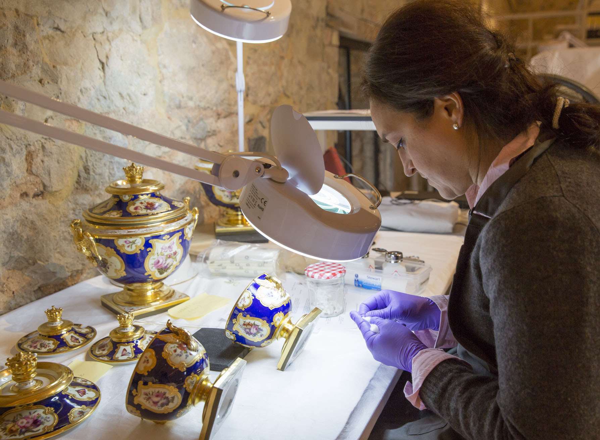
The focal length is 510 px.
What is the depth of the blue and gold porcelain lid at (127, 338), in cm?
102.0
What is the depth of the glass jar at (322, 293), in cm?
123.9
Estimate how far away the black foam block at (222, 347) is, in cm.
102.7
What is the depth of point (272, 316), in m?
1.017
